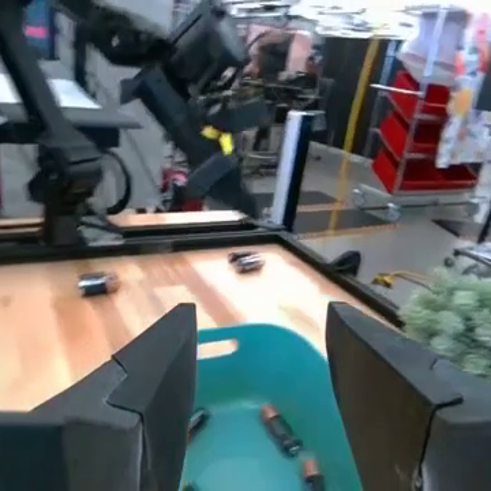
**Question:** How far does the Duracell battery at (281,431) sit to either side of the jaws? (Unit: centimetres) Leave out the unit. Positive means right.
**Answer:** 4.4

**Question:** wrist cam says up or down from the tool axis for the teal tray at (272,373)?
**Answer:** down

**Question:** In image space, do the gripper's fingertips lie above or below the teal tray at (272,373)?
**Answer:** Above

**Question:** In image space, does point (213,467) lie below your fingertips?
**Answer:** Yep

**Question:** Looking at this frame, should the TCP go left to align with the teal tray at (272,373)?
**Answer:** Nope

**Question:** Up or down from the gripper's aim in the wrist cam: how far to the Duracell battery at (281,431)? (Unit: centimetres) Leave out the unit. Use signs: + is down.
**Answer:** 21.6

